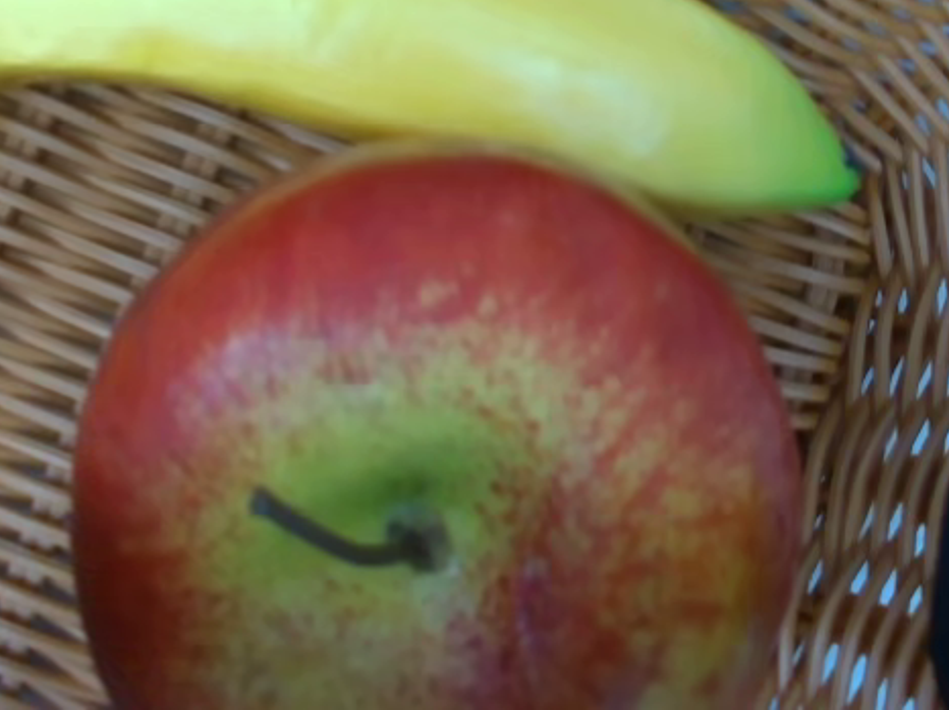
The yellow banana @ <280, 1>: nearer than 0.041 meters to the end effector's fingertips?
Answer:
No
